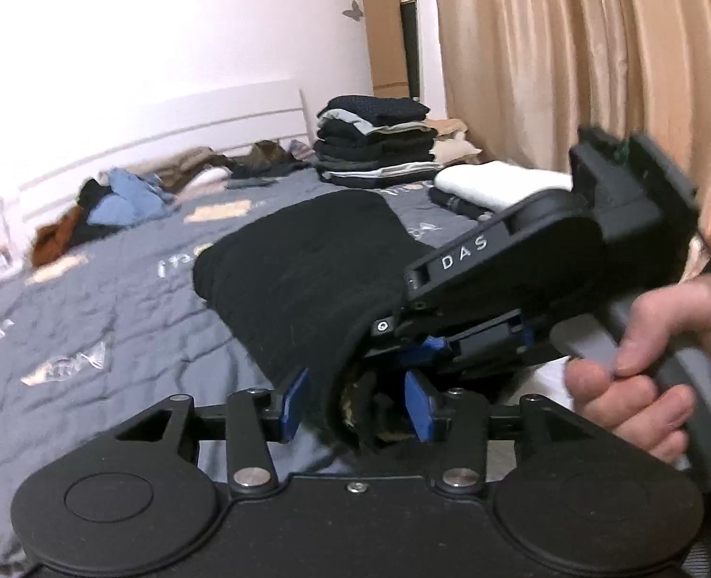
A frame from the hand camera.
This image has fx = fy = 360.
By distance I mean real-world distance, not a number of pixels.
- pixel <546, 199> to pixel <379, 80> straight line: 227.3 centimeters
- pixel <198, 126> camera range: 162.6 centimeters
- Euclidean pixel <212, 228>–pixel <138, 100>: 129.8 centimeters
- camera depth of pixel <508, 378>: 29.1 centimeters
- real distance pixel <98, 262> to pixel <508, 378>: 89.2 centimeters
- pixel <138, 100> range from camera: 141.4 centimeters
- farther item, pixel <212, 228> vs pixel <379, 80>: Pixel <379, 80>
